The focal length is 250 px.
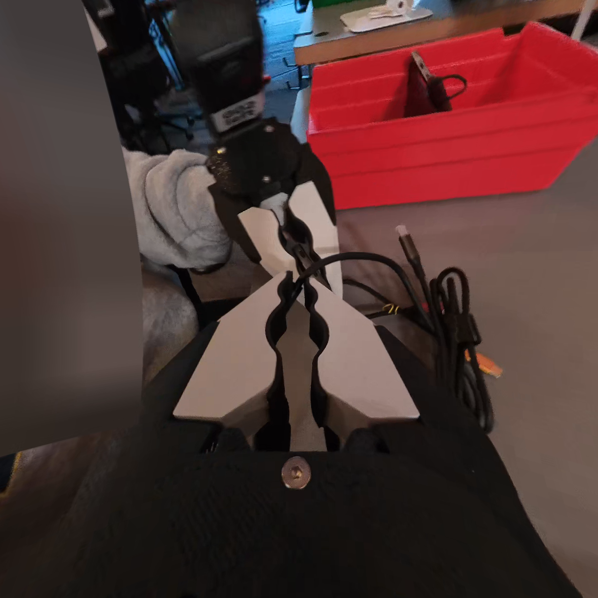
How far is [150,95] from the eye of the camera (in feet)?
6.987

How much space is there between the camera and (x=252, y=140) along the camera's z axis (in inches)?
7.67

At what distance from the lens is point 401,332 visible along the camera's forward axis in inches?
8.95

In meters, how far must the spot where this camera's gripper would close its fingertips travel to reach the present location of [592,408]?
0.224

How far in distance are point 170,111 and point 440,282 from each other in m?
3.604

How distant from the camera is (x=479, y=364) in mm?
194

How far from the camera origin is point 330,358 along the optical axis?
0.081m

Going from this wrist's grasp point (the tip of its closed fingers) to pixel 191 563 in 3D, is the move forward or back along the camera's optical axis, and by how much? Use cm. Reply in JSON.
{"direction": "back", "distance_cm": 11.4}

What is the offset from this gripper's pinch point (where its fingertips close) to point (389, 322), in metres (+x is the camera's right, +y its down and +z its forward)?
(0.085, 0.035, 0.081)

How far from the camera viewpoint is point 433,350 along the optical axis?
0.214 metres

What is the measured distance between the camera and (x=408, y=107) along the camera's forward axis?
1.221 ft

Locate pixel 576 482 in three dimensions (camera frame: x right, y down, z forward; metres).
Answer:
(0.172, 0.113, 0.155)

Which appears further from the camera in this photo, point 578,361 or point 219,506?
point 578,361

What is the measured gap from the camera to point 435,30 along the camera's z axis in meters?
0.516

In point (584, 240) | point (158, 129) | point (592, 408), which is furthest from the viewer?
point (158, 129)

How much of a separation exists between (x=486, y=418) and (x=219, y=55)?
0.864 feet

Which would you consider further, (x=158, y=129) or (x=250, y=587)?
(x=158, y=129)

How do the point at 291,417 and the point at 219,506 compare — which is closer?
the point at 219,506

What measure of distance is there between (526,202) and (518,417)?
248mm

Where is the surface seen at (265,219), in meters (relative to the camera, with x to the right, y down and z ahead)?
(-0.025, -0.060, 0.191)

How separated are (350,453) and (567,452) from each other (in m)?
0.208

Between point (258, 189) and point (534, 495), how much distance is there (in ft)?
0.891

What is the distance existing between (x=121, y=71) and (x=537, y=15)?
2529 millimetres

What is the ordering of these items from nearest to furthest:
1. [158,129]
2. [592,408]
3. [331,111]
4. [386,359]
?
[386,359], [592,408], [331,111], [158,129]

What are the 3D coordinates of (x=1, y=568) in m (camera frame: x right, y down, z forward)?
(-0.214, 0.194, 0.180)

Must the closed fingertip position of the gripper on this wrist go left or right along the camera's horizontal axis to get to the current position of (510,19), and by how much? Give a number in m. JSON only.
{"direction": "right", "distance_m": 0.418}

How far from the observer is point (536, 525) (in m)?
0.148
